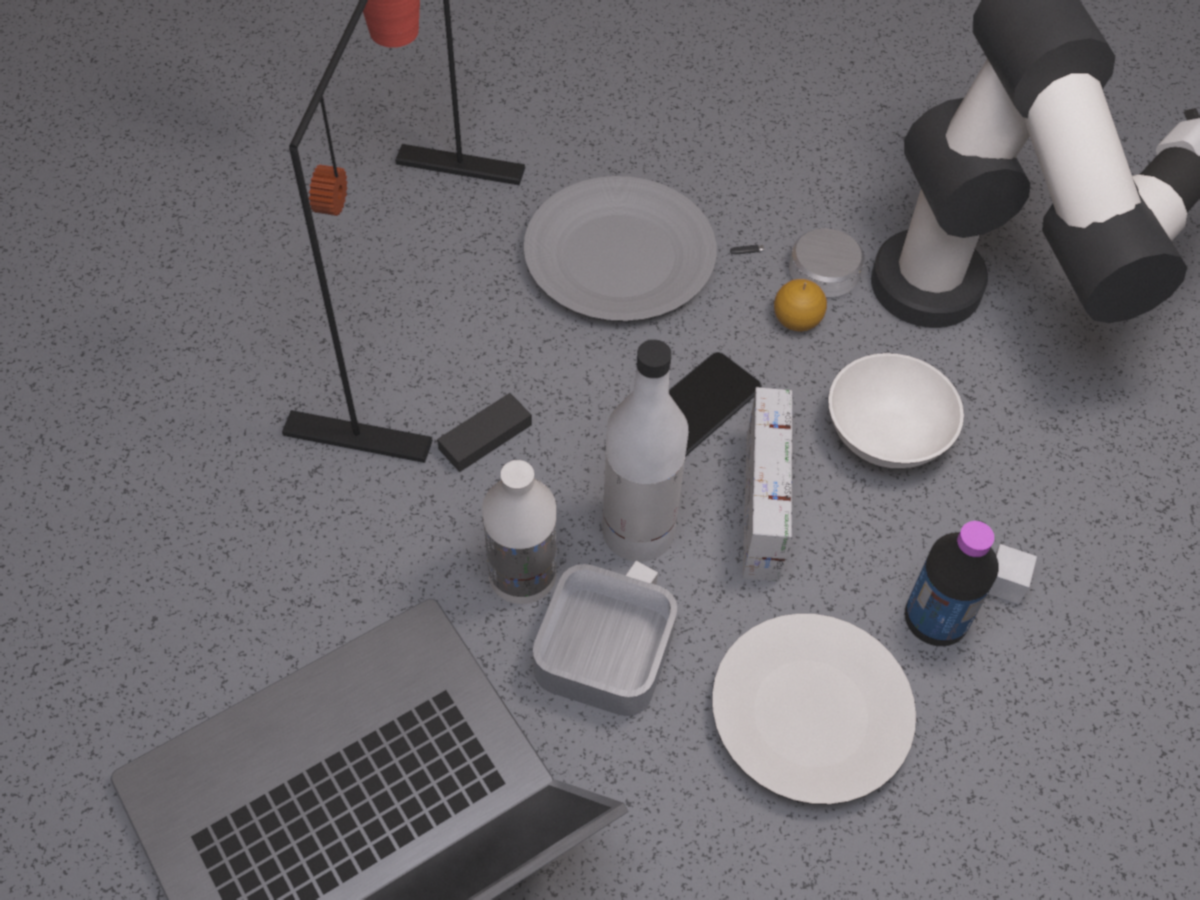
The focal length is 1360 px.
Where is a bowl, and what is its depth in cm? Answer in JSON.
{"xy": [895, 410], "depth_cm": 151.4}
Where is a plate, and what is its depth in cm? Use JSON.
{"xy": [814, 708], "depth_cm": 131.5}
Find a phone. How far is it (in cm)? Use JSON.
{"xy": [712, 396], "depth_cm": 151.5}
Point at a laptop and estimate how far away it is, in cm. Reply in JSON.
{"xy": [358, 783], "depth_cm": 125.6}
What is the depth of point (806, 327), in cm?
155.3
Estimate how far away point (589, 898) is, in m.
1.21
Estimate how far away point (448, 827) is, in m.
1.24
